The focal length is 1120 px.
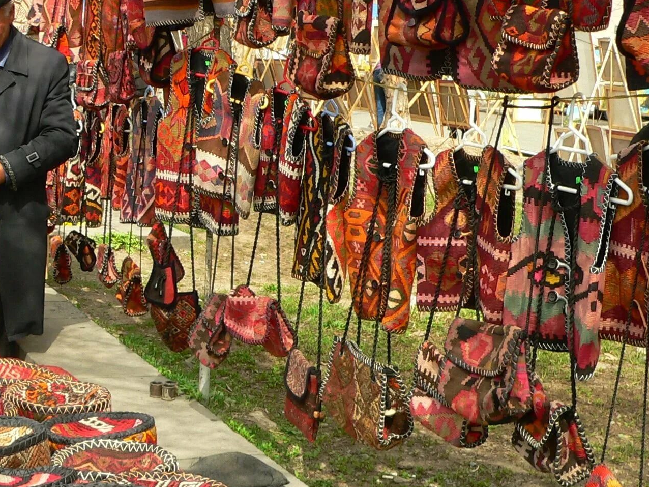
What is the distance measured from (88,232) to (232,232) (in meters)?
4.49

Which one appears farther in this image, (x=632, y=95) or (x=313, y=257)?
(x=313, y=257)

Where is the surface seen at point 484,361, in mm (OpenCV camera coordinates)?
(382, 280, 2719)

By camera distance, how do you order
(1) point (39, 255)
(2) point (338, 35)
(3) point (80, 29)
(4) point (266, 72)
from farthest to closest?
(4) point (266, 72) → (3) point (80, 29) → (1) point (39, 255) → (2) point (338, 35)

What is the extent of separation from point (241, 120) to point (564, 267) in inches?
57.8

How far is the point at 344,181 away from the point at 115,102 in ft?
7.13

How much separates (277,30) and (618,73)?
21.7ft

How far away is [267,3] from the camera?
3.48 m

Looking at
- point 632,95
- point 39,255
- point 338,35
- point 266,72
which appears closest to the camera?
point 632,95

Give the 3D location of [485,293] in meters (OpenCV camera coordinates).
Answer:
(0.40, 0.12, 2.81)

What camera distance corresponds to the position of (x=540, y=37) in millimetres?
2478

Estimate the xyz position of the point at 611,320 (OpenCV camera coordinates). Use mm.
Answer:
(644, 173, 2575)

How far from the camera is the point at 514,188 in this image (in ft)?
9.00

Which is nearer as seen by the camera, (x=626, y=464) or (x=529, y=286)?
(x=529, y=286)

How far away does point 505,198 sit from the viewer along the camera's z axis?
9.06ft

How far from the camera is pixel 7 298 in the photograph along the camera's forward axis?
4.14m

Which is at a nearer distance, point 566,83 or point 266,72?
point 566,83

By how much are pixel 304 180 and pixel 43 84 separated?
1193 mm

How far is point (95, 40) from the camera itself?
5.49 m

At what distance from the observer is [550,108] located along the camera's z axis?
2.60 meters

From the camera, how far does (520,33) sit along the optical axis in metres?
2.50

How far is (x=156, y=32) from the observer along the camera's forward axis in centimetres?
430

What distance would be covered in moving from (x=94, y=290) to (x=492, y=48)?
5103mm
